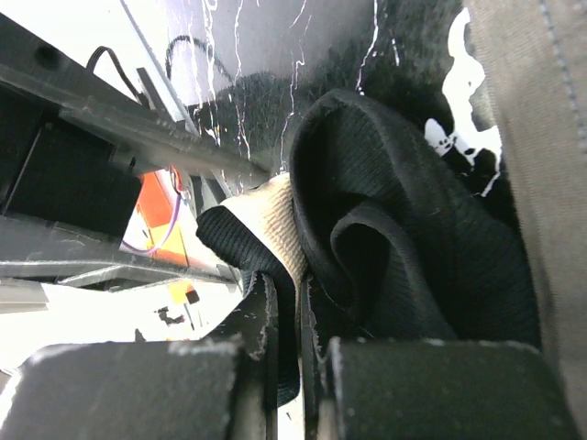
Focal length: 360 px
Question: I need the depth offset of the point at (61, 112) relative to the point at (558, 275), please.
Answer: 7 centimetres.

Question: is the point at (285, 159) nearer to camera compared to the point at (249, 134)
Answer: Yep.

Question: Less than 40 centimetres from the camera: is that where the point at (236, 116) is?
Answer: Yep.

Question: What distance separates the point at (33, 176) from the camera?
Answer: 14 centimetres.

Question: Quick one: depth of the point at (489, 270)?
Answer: 8 centimetres.

